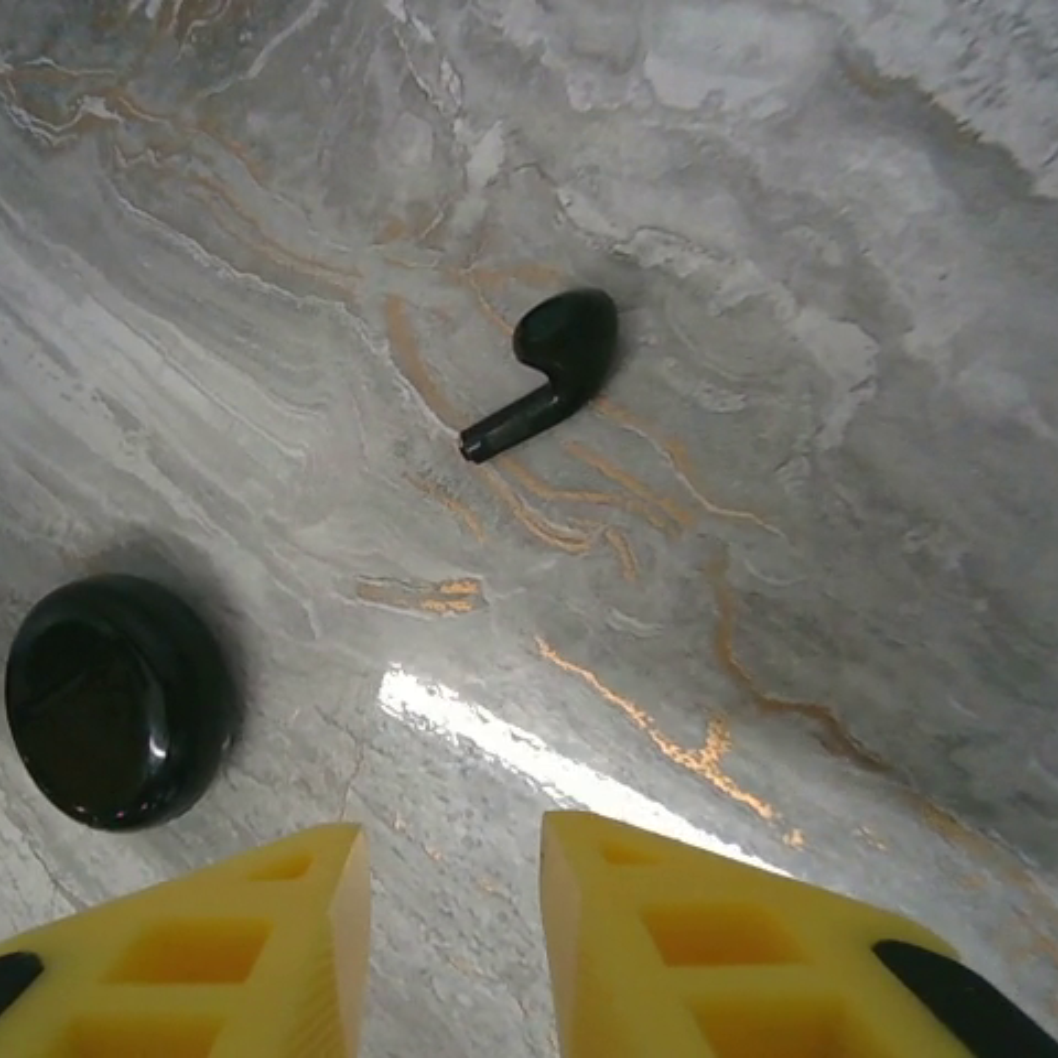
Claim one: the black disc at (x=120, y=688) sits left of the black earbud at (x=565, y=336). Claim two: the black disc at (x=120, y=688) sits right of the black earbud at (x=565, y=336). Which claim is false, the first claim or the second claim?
the second claim

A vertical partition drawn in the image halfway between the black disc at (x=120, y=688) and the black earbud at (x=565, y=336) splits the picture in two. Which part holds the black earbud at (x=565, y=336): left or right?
right

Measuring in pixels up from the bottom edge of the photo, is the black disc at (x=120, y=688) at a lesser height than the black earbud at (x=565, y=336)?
yes

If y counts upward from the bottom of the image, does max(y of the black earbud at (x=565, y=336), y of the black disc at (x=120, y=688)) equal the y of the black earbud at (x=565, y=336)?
yes

